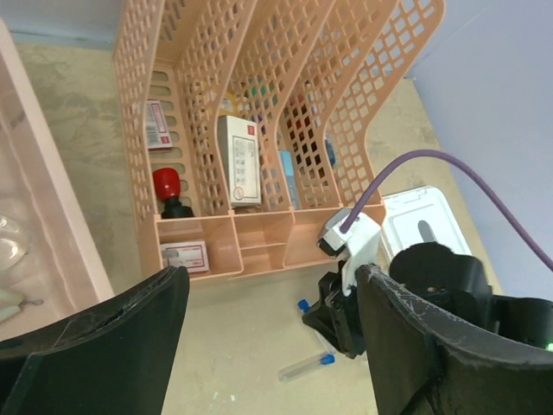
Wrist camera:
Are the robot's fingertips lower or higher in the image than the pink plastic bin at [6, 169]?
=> lower
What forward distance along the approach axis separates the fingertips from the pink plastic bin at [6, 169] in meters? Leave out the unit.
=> 0.207
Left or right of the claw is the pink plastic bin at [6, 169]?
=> left
